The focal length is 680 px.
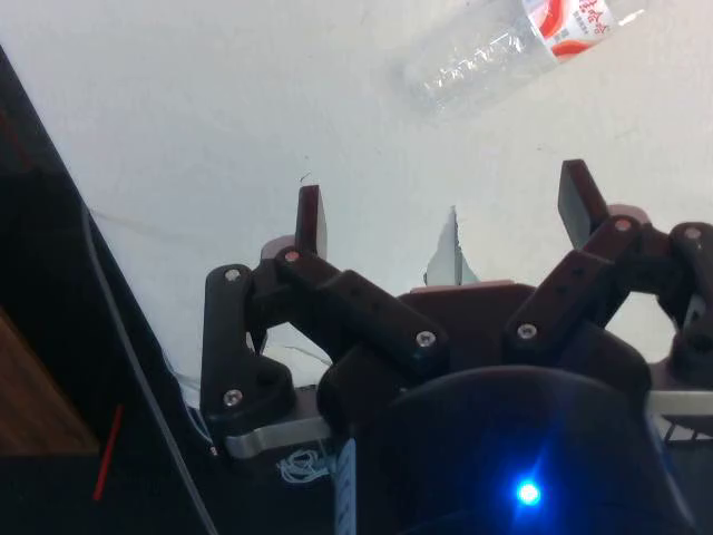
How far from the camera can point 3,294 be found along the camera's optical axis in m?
0.964

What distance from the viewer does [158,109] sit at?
0.609 metres

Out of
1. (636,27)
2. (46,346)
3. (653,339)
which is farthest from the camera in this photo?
(46,346)

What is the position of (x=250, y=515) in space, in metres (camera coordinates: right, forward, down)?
(-0.172, 1.079, 0.373)

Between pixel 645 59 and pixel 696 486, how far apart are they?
28.62 inches

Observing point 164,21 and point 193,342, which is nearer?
point 164,21

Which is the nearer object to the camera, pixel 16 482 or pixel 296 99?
pixel 296 99

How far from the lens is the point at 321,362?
87.0cm

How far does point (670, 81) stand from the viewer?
583 mm

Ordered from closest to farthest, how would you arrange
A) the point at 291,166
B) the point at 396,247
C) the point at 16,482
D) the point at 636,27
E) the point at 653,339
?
the point at 636,27, the point at 291,166, the point at 396,247, the point at 653,339, the point at 16,482

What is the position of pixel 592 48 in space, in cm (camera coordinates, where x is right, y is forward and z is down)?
(19.2, 56.2, -19.0)

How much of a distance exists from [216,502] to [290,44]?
2.552 feet

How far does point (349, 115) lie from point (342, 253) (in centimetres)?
17.7

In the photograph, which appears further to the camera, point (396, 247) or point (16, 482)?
point (16, 482)

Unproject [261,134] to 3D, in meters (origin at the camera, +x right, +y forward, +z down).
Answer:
(-0.090, 0.627, -0.134)

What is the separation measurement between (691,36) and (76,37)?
499 millimetres

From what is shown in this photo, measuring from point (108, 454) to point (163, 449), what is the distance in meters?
0.093

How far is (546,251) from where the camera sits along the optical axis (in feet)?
2.409

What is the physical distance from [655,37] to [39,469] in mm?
1092

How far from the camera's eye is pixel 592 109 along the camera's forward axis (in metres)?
0.604

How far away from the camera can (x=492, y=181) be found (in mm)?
664

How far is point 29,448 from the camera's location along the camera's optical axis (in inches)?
44.55

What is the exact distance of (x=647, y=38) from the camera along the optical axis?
0.554 m
